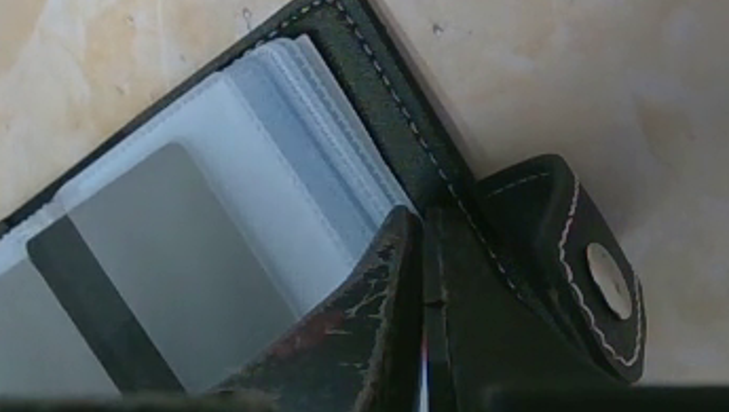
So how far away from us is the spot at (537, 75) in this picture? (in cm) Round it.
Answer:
About 14cm
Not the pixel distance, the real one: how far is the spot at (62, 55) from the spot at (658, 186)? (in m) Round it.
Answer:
About 0.12m
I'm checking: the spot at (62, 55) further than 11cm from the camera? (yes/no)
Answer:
Yes
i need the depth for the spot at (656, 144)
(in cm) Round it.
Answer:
About 13cm
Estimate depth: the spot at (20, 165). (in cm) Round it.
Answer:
About 20cm
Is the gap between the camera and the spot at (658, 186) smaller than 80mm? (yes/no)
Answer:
No
